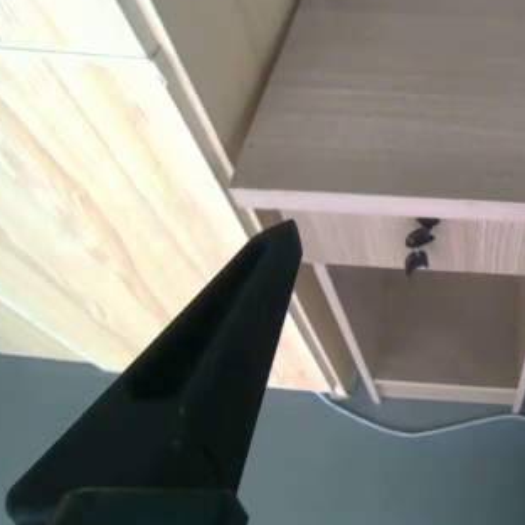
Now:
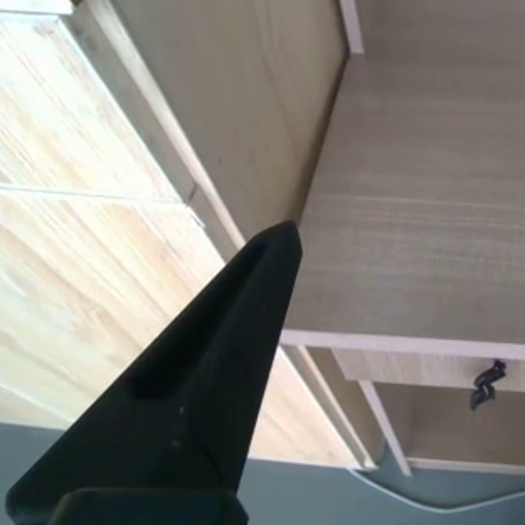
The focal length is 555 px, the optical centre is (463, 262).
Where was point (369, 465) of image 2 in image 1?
[340, 393]
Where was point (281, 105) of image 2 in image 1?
[239, 2]
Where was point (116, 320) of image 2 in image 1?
[97, 204]
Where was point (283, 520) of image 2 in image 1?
[260, 443]
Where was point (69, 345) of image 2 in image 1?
[55, 238]
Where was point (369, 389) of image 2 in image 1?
[324, 276]
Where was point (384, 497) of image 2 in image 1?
[355, 422]
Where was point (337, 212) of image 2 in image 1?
[290, 101]
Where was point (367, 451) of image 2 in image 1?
[338, 376]
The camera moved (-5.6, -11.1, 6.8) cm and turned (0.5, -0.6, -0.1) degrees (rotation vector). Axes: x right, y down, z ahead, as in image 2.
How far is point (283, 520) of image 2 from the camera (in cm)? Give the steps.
In image 1: (260, 443)
Lens distortion: small
With the camera's turn undone = (260, 443) rotated by (-0.5, 0.6, 0.1) degrees = (266, 447)
Disparity in y = 447 - 520 = -73 px
Pixels from centre = 447 - 262 = 185 px
Depth = (focal length * move down - pixels from centre * move ahead) / disparity = (555 * (-11.1) - 185 * 6.8) / (-73) = (-6160.5 - 1258) / (-73) = -7418.5 / (-73) = 101.6 cm
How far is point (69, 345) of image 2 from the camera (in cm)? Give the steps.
In image 1: (55, 238)
Lens distortion: too large to triangulate
Depth by eye: about 57.4 cm
